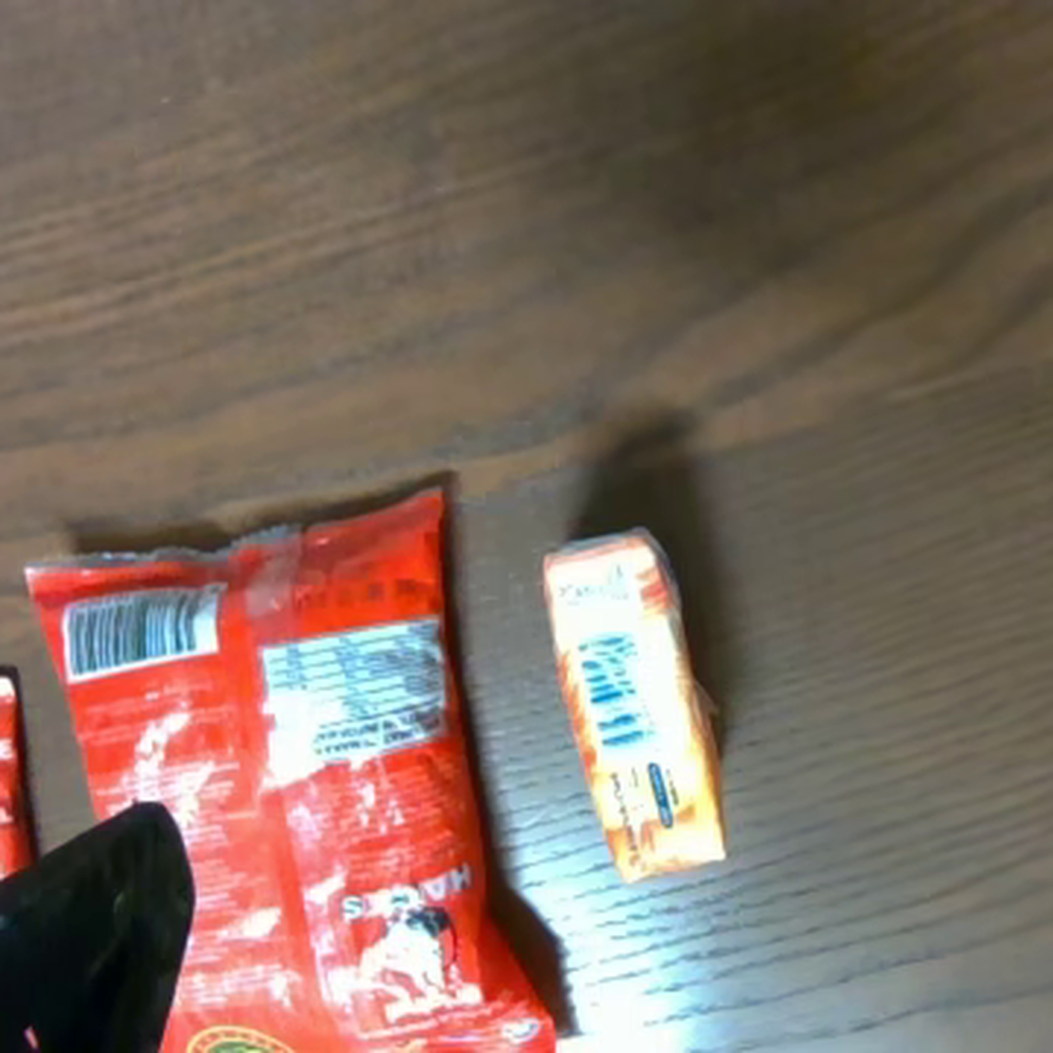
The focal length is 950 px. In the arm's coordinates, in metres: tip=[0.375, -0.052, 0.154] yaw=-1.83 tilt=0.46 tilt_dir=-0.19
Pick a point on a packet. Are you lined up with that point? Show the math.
Packet: at (627, 682)
Where the gripper would land: (661, 698)
Error right in the picture ≈ -0.007 m
Error up in the picture ≈ 0.003 m
Picture right, in the arm's axes = (cos(yaw), sin(yaw)) = (cos(-1.83), sin(-1.83)) = (-0.256, -0.967)
Picture up, in the arm's axes = (-sin(yaw), cos(yaw)) = (0.967, -0.256)
Move = error right × picture right + error up × picture up = -0.007 × (-0.256, -0.967) + 0.003 × (0.967, -0.256) = (0.005, 0.006) m
New position = tip + move = (0.375, -0.052) + (0.005, 0.006) = (0.380, -0.046) m
Distance to move = √(0.005² + 0.006²) = 0.008 m
Lined up (within 0.02 m)? 0.008 < 0.02, so yes
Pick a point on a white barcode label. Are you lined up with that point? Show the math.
White barcode label: at (133, 630)
Where the gripper would land: (661, 698)
Error right in the picture ≈ -0.131 m
Error up in the picture ≈ 0.012 m
Picture right, in the arm's axes = (cos(yaw), sin(yaw)) = (cos(-1.83), sin(-1.83)) = (-0.256, -0.967)
Picture up, in the arm's axes = (-sin(yaw), cos(yaw)) = (0.967, -0.256)
Move = error right × picture right + error up × picture up = -0.131 × (-0.256, -0.967) + 0.012 × (0.967, -0.256) = (0.045, 0.124) m
New position = tip + move = (0.375, -0.052) + (0.045, 0.124) = (0.420, 0.072) m
Distance to move = √(0.045² + 0.124²) = 0.132 m
Lined up (within 0.02 m)? 0.132 ≥ 0.02, so no
